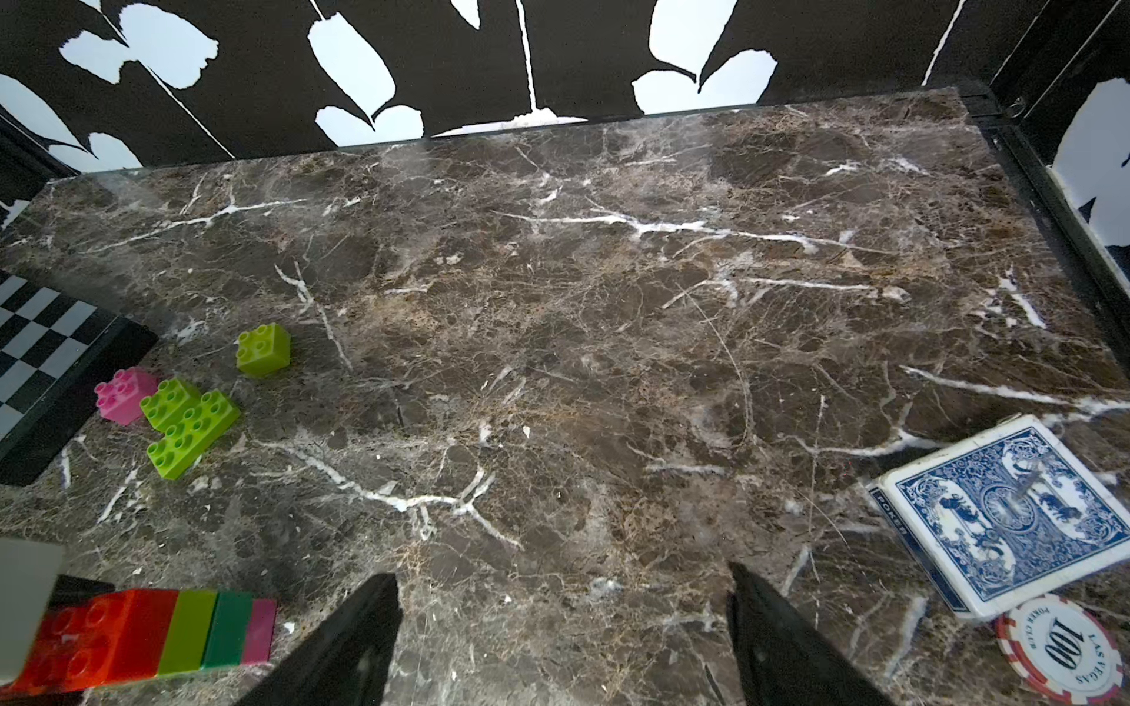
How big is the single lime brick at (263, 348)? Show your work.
Real size ≈ 4.1 cm
Endpoints: (263, 325), (263, 377)
Apparent size = 377 − 325 = 52 px
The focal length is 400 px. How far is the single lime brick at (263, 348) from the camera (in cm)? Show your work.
Distance = focal length × real size ÷ apparent size = 400 × 4.1 ÷ 52 = 31.5 cm
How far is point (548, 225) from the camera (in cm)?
36.7
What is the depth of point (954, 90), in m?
0.361
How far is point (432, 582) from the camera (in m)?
0.243
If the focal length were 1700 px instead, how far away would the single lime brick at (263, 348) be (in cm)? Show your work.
Distance = focal length × real size ÷ apparent size = 1700 × 4.1 ÷ 52 = 134.0 cm
